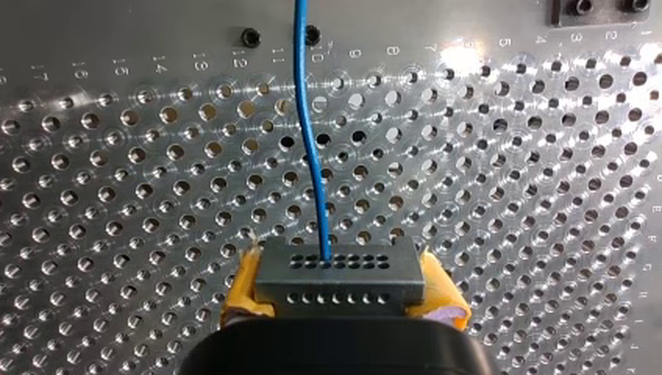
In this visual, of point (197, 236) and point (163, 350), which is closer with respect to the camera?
point (197, 236)

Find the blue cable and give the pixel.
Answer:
(309,133)

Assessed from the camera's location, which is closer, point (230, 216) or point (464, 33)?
point (464, 33)

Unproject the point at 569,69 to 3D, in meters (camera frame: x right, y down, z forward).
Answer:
(0.130, -0.072, 0.260)

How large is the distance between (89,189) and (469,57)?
217 mm

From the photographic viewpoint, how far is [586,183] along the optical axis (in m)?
0.282

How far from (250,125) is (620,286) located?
0.842 ft

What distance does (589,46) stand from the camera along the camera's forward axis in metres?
0.257

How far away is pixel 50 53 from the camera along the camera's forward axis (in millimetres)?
234

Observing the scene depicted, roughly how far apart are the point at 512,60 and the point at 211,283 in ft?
0.696

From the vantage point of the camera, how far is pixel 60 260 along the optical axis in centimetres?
26.7

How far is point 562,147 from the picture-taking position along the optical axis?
0.274 m

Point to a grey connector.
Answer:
(339, 266)

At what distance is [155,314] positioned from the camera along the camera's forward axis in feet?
0.927

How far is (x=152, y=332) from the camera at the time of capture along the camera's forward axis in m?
0.288

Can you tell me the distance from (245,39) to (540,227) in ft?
0.667

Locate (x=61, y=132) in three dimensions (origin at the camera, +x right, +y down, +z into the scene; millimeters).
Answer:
(-141, -36, 246)

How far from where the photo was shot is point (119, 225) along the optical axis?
0.267 m

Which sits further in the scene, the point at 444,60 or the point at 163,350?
the point at 163,350
